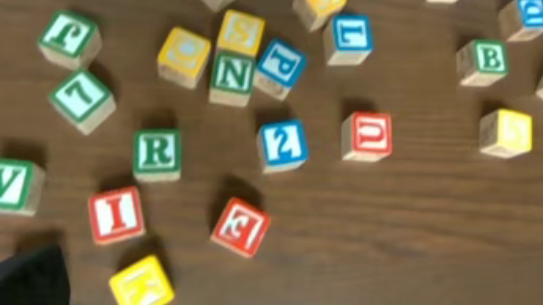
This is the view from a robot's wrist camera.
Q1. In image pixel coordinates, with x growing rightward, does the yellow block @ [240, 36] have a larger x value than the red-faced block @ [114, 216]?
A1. Yes.

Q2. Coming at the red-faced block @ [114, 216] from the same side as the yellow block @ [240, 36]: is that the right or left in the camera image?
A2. Right.

